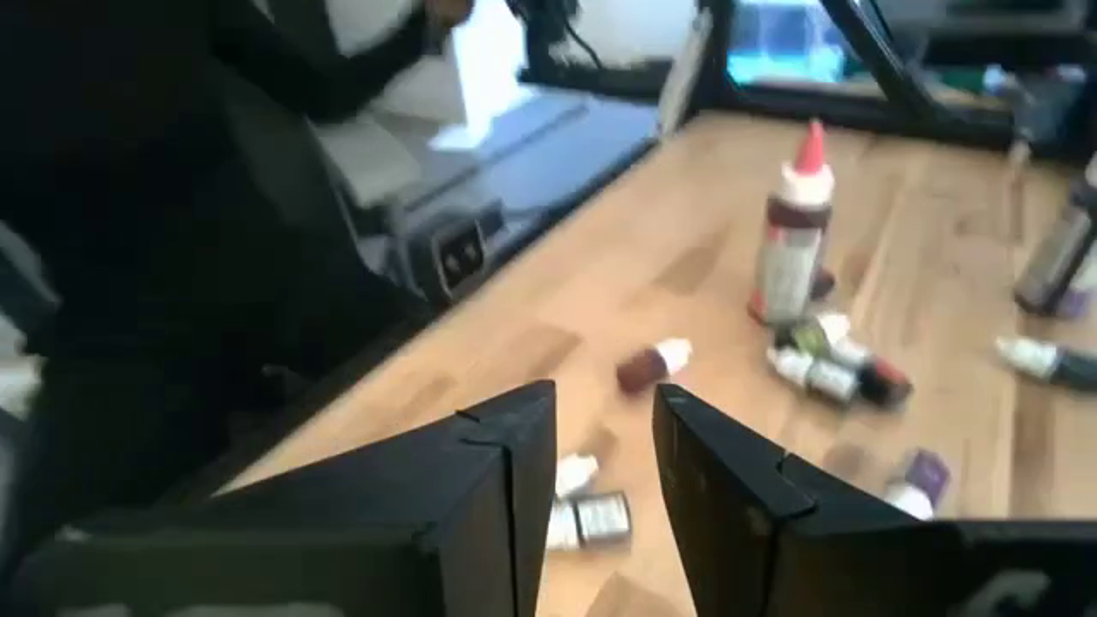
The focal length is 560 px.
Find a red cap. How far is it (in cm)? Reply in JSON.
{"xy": [813, 151], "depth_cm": 28.8}
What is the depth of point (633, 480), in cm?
26.0
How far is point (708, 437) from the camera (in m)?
0.080
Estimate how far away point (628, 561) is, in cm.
23.0
